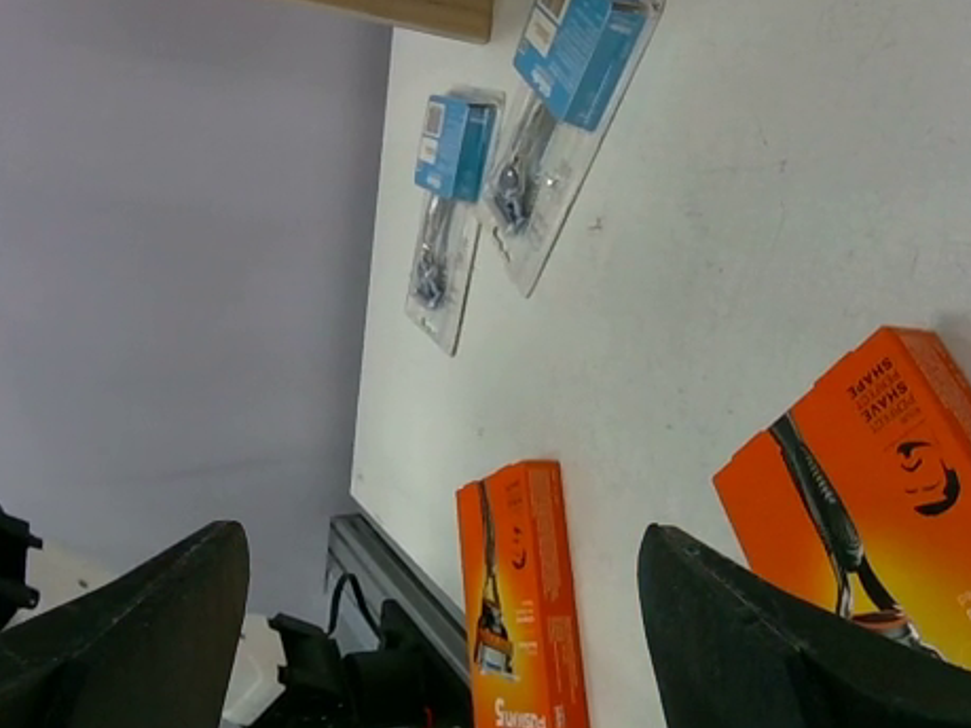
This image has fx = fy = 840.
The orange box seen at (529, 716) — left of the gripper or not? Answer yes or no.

no

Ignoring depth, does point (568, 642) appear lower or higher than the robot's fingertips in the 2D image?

lower

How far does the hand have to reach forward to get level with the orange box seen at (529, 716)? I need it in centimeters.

roughly 9.9 centimeters

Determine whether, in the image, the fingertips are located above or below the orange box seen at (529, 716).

above

